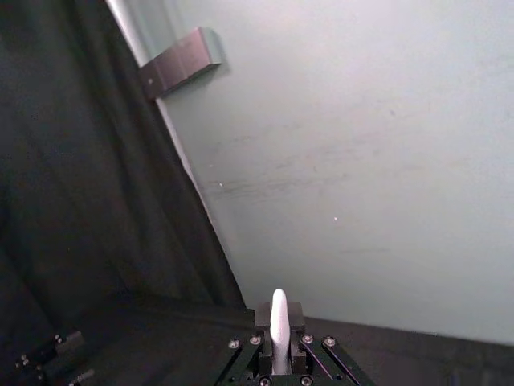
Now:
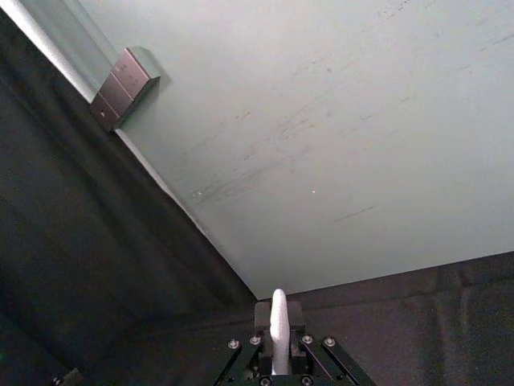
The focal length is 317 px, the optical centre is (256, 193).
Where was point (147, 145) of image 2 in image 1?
[183, 123]
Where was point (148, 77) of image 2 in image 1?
[209, 61]
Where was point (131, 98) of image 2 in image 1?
[185, 75]
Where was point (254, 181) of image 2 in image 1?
[280, 190]
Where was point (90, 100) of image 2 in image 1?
[141, 64]
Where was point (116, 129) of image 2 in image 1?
[158, 99]
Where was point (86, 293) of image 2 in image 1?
[84, 248]
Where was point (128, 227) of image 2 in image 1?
[142, 196]
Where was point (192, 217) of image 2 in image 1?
[204, 204]
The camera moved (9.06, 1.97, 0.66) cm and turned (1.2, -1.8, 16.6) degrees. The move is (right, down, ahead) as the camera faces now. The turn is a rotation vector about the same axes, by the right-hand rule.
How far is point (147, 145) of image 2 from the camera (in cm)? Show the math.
Same point in image 1: (183, 123)
Lens distortion: small
Corrected for the turn = (183, 123) rotated by (-1.2, 1.8, -16.6) degrees = (178, 152)
Shift in x = 178 - 147 = 31 px
Pixels from centre = 178 - 256 = -78 px
Depth = (focal length × move right - pixels from centre × move ahead) / shift = (317 × 9.06 - (-78) × 0.66) / 31 = (2872.02 - (-51.48)) / 31 = 2923.5 / 31 = 94.3 cm
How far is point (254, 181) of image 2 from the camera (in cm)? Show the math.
Same point in image 1: (280, 190)
Lens distortion: small
Corrected for the turn = (280, 190) rotated by (-1.2, 1.8, -16.6) degrees = (289, 188)
Shift in x = 289 - 254 = 35 px
Pixels from centre = 289 - 256 = 33 px
Depth = (focal length × move right - pixels from centre × move ahead) / shift = (317 × 9.06 - 33 × 0.66) / 35 = (2872.02 - 21.78) / 35 = 2850.24 / 35 = 81.4 cm
